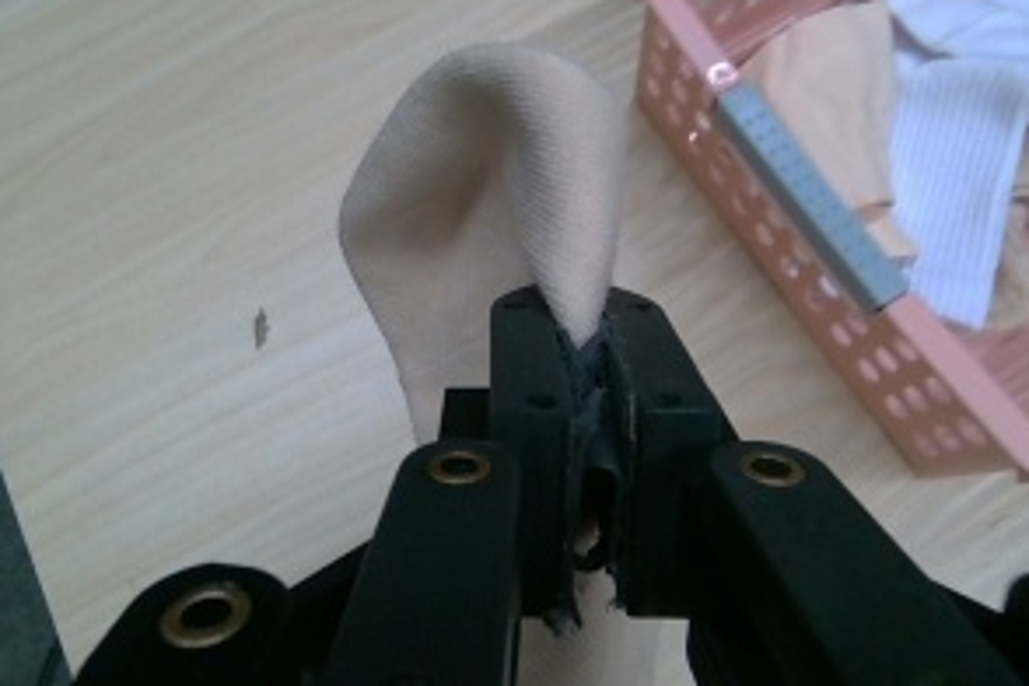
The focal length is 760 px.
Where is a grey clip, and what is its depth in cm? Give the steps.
Position in the image: (817, 187)
Endpoints: (722, 92), (890, 299)
Size in pixels = sqrt((890 - 722)^2 + (299 - 92)^2) = 267 px
Physical size: about 7.8 cm
Depth = focal length * physical size / size in pixels = 760 * 7.8 / 267 = 22.2 cm
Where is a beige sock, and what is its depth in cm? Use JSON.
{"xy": [488, 180], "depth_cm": 13.4}
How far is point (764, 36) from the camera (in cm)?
33.4
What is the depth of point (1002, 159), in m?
0.279
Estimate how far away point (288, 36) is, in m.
0.347
